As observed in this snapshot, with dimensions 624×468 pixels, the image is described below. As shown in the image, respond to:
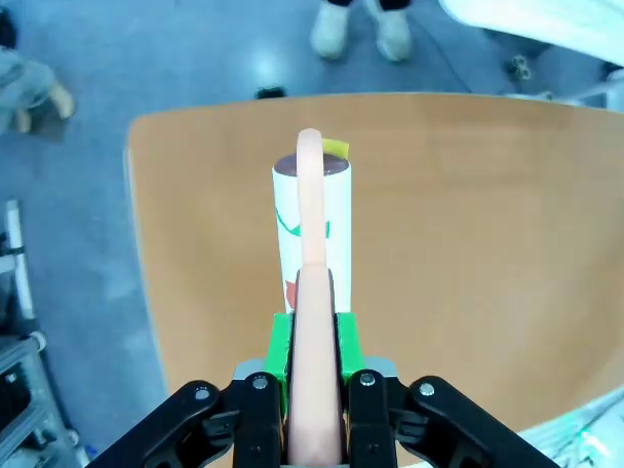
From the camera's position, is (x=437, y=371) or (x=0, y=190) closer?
(x=437, y=371)

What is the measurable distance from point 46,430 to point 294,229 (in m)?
1.73

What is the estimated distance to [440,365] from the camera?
52.0cm

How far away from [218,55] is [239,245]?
0.99 m

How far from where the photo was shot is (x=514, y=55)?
4.213 ft

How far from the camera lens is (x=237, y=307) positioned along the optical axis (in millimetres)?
486

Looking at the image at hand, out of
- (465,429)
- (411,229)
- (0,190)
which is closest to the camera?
(465,429)

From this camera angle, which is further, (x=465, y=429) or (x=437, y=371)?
(x=437, y=371)

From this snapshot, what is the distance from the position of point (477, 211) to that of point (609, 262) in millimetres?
332

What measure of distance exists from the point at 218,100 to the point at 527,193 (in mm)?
1039

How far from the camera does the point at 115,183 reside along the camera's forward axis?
3.962 feet

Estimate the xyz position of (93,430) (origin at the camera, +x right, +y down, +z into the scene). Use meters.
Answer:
(-0.967, 0.871, 1.288)

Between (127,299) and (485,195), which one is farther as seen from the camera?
(127,299)

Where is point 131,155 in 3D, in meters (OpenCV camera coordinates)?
(-0.243, -0.106, 0.456)

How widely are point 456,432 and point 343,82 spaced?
1.30m

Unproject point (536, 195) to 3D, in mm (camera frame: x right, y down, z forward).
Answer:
(353, -61, 512)

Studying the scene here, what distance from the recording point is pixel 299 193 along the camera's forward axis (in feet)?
0.48

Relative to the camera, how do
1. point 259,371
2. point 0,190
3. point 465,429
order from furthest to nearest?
1. point 0,190
2. point 259,371
3. point 465,429

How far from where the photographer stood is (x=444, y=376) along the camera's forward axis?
523mm

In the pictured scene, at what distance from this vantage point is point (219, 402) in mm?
94

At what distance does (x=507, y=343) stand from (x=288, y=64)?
111.0cm

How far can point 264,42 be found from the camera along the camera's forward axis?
3.950 feet

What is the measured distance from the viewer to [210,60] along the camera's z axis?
3.911ft
